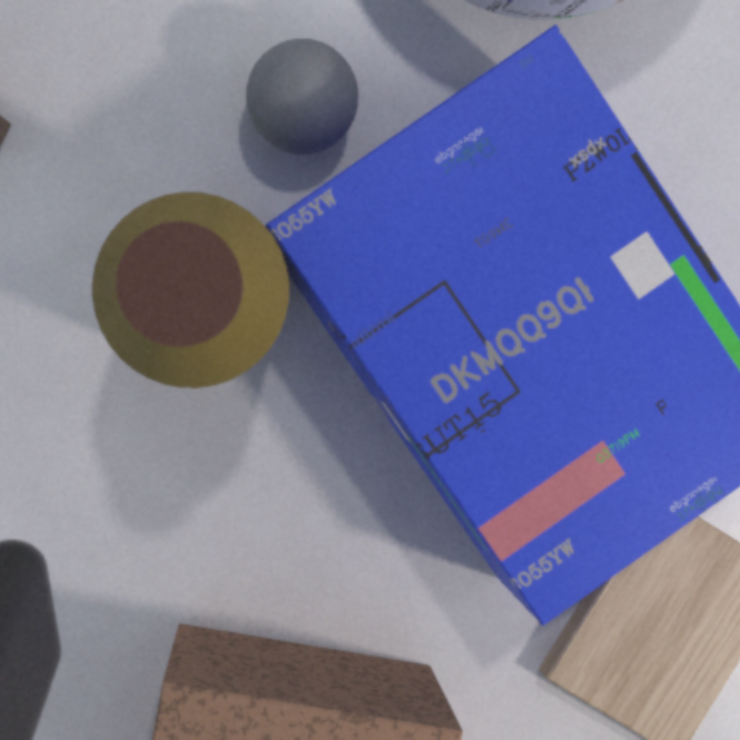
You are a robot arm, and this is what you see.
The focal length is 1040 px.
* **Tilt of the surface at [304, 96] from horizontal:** 11°
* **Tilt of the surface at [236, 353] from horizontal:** 63°
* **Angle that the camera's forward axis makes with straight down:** 6°
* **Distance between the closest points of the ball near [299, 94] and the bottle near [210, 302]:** 0.03 metres
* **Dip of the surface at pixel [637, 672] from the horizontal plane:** 0°
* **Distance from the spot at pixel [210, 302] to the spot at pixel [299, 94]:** 0.13 metres
